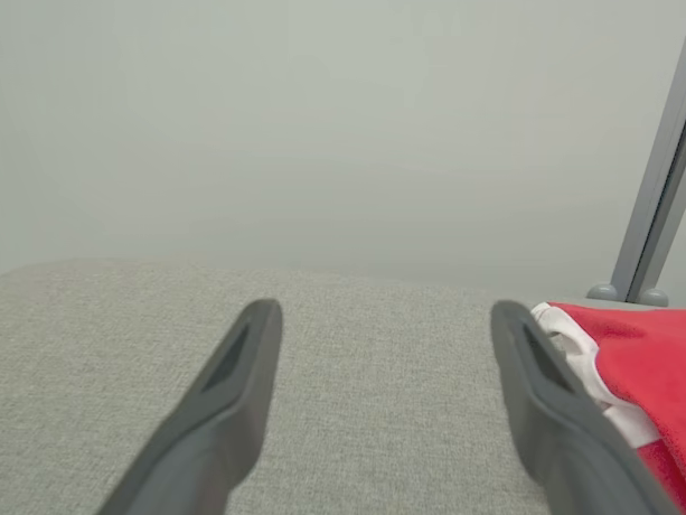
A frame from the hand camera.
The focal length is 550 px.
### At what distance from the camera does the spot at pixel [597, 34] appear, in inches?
23.3 inches.

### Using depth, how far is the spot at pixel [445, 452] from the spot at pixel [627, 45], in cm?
54.0 centimeters.

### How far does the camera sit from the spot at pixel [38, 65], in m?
0.729 meters.

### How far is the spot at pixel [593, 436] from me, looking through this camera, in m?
0.070 meters.

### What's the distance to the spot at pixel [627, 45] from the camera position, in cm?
59.1 centimeters.

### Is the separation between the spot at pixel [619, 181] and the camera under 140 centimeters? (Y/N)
Y.

